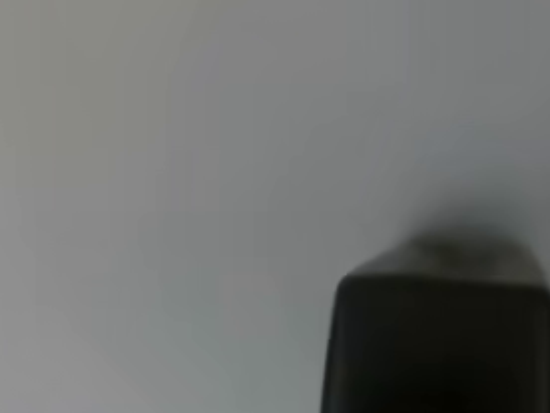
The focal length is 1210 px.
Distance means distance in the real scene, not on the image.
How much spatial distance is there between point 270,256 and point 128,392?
0.150 ft

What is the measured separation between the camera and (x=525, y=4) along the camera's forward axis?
0.864ft

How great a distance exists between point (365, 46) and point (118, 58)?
56mm

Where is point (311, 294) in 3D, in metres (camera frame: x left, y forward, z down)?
(-0.008, 0.272, 0.020)

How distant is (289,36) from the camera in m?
0.272

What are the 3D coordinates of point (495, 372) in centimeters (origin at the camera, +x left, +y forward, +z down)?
(-3.3, 17.7, 2.4)

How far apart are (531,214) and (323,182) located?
4.6 cm

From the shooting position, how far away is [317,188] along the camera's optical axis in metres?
0.272

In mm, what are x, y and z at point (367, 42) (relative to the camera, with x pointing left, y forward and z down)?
(-20, 269, -36)

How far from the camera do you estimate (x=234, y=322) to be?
10.82 inches

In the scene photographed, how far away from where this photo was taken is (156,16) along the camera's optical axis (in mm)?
277

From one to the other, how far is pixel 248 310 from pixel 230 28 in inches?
2.47

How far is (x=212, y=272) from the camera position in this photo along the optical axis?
276 millimetres

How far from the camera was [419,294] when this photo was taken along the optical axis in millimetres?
182

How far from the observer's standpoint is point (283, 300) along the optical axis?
27.3cm

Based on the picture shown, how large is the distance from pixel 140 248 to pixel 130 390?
0.033 metres

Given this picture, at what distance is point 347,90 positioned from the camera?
0.887 ft
